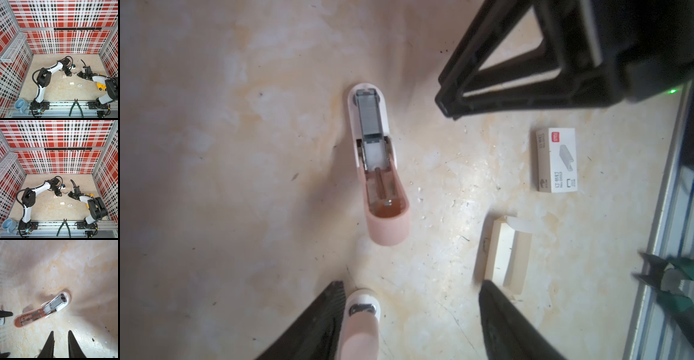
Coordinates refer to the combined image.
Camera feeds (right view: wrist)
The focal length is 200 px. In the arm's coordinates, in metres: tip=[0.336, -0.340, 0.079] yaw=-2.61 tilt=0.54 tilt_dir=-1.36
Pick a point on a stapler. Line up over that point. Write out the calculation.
Stapler: pixel (374, 162)
Going straight down, the gripper lands at: (393, 250)
Offset right in the picture ≈ -0.016 m
Offset up in the picture ≈ 0.064 m
Picture right, in the arm's axes = (cos(yaw), sin(yaw)) = (cos(-2.61), sin(-2.61)) = (-0.862, -0.507)
Picture up, in the arm's axes = (-sin(yaw), cos(yaw)) = (0.507, -0.862)
Move = offset right × picture right + offset up × picture up = -0.016 × (-0.862, -0.507) + 0.064 × (0.507, -0.862) = (0.046, -0.047) m
Goal = tip + move = (0.336, -0.340) + (0.046, -0.047) = (0.382, -0.387) m
Length of the move = √(0.046² + (-0.047)²) = 0.066 m
Lined up before the move (within 0.02 m)? 0.066 ≥ 0.02, so no
